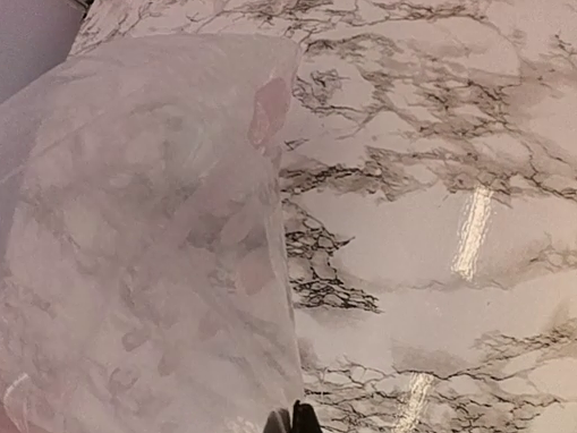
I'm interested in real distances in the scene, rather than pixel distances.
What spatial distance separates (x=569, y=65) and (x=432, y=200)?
0.163 metres

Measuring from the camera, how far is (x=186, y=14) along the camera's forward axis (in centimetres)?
41.4

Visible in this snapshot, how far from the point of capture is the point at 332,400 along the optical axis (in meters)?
0.272

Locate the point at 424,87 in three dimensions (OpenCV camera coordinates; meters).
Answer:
(0.107, -0.101, 0.285)

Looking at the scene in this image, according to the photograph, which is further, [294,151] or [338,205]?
[294,151]

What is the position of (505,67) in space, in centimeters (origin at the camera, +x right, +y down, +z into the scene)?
(17.0, -11.7, 26.0)

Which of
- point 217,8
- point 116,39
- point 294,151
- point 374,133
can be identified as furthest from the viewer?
point 116,39

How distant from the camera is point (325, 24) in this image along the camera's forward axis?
13.08 inches

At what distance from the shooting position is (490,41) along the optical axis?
26.7 cm

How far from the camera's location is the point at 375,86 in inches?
11.90

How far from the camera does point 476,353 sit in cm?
23.8

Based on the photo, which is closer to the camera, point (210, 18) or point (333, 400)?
point (333, 400)

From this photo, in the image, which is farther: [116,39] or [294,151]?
[116,39]

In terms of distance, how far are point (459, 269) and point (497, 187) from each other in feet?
0.211

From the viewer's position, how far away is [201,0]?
16.08 inches

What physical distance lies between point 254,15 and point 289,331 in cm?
30.9

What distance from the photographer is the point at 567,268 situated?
22.1cm

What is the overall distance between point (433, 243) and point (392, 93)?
4.82 inches

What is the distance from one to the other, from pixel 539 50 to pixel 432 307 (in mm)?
220

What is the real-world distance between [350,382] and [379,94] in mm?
224

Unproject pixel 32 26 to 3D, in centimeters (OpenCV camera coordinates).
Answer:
(-43.2, -32.7, 51.1)

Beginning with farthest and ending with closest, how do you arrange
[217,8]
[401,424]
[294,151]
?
[217,8]
[294,151]
[401,424]

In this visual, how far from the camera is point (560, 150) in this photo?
23.5 centimetres
